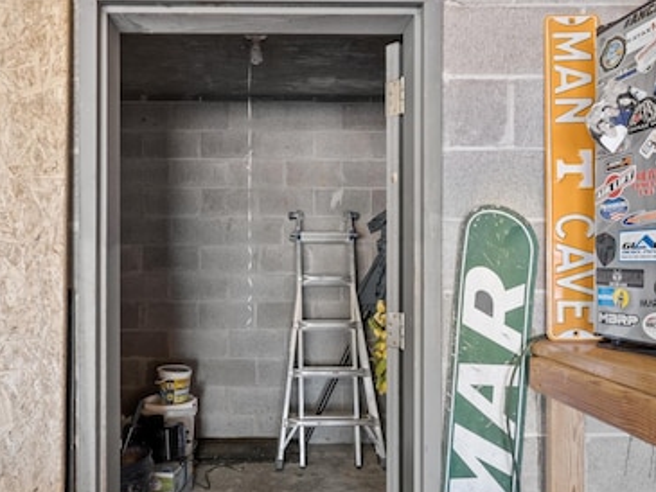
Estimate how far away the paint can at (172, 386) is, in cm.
325.6
